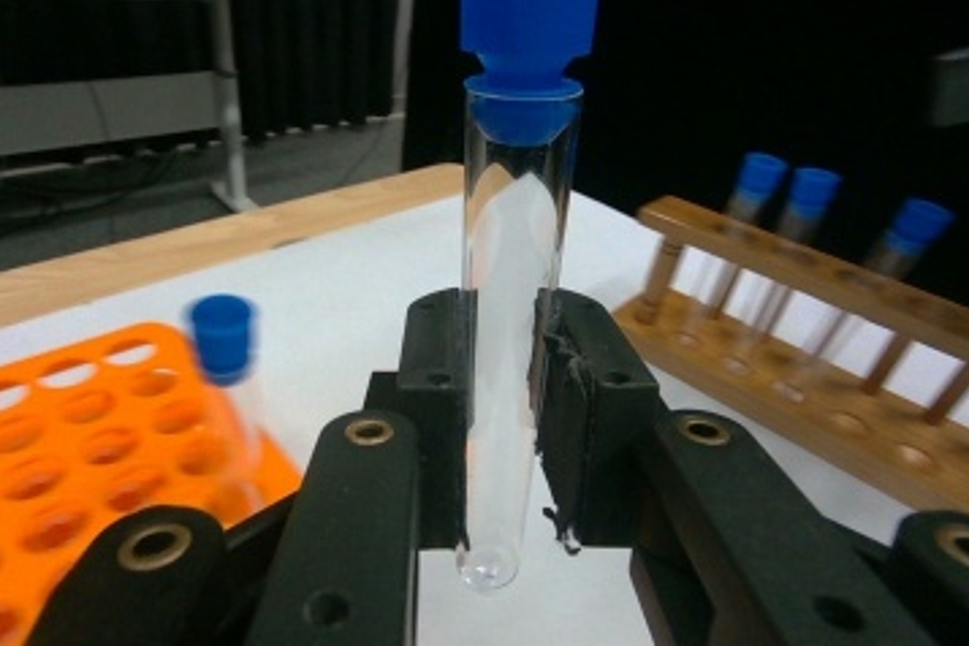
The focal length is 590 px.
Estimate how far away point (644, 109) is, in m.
1.02
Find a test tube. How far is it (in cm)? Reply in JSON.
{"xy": [921, 221], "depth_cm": 24.3}
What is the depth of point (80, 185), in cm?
180.8
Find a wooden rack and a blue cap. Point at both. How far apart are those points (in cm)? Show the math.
Wooden rack: at (894, 441), depth ≈ 29.2 cm
Blue cap: at (223, 313), depth ≈ 14.5 cm
Gap in the image plane ≈ 28.5 cm
Depth gap = 29.2 − 14.5 = 14.7 cm
Straight-line distance = √(gap in the image plane² + depth gap²) = √(28.5² + 14.7²) = 32.1 cm
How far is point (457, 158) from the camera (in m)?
1.48
